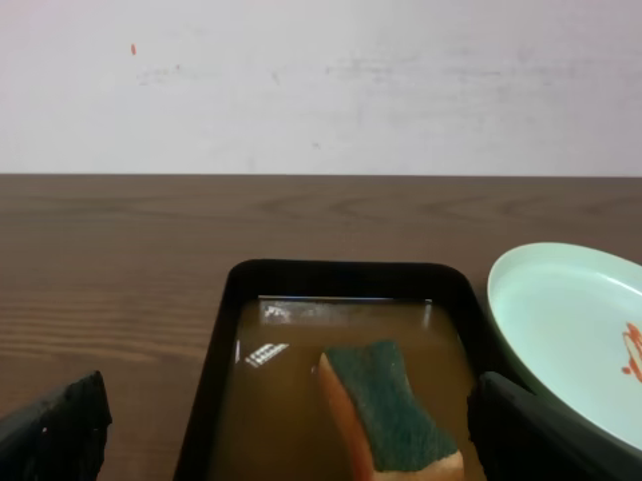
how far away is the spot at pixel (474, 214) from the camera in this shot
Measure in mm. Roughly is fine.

Around 522 millimeters

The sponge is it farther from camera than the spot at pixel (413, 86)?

No

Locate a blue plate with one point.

(593, 342)

